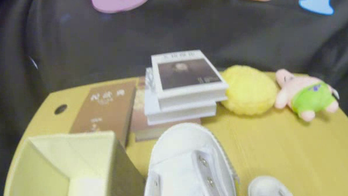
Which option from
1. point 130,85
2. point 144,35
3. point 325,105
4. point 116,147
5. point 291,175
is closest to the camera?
point 116,147

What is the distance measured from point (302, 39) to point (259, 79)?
0.496 m

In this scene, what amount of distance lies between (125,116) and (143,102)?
79 millimetres

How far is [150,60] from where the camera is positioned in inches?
34.92

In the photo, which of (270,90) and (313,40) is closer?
(270,90)

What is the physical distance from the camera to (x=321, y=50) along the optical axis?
0.737 m

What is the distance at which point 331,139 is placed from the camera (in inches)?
15.54

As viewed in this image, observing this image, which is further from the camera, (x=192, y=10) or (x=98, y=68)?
(x=98, y=68)

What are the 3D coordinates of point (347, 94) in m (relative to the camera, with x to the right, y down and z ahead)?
(1.036, -0.104, 0.826)

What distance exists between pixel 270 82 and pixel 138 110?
1.252 ft

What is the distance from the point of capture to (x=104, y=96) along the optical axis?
2.004 feet

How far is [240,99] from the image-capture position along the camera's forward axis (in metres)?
0.476

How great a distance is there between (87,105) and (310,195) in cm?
67.9

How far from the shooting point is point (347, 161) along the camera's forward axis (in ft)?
1.049

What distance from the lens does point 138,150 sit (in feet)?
1.464

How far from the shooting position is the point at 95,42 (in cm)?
80.0

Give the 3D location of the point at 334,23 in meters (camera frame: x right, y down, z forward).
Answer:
(0.695, -0.490, 0.625)
